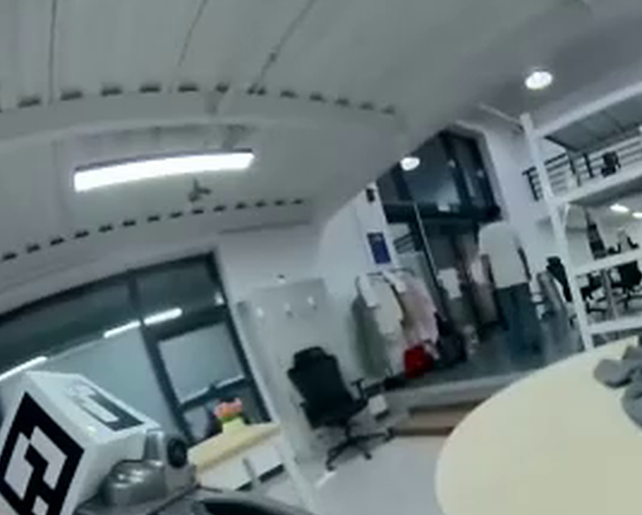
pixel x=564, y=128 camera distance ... 1.80 meters
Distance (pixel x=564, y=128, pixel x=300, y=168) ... 2.81 meters
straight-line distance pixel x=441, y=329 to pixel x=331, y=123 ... 3.34 meters
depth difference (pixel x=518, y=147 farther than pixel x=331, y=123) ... 3.90 meters
